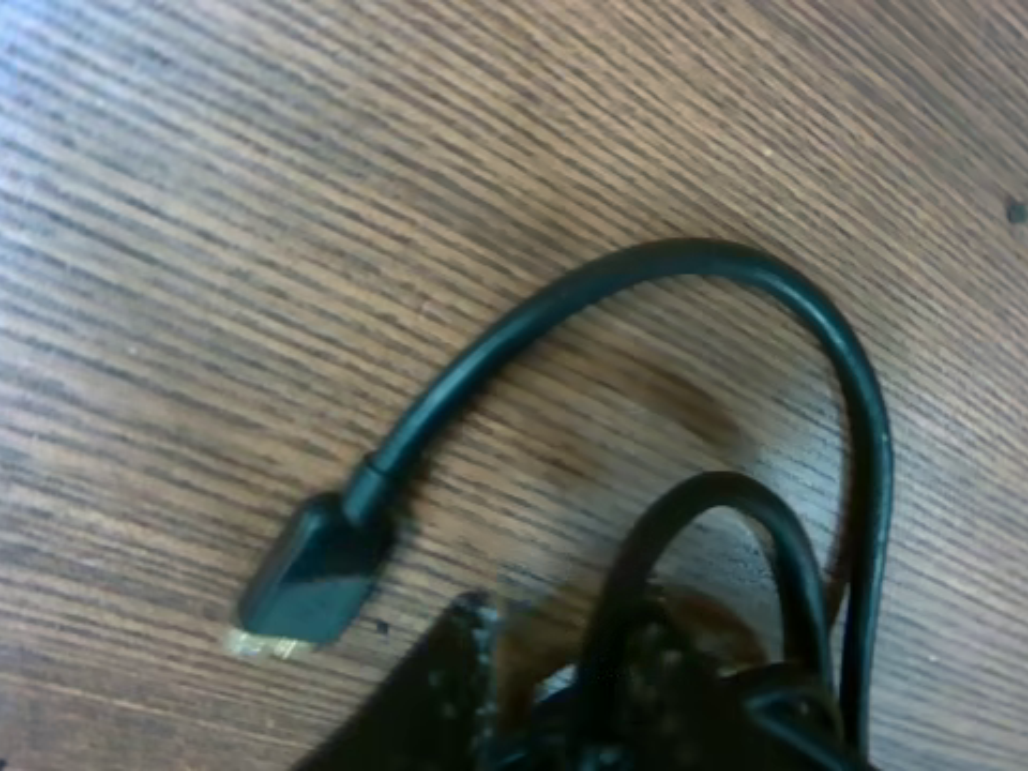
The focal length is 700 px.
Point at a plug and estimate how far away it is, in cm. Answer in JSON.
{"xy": [311, 585], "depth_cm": 10.1}
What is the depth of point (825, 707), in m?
0.12
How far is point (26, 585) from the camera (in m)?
0.09
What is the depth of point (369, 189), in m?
0.09
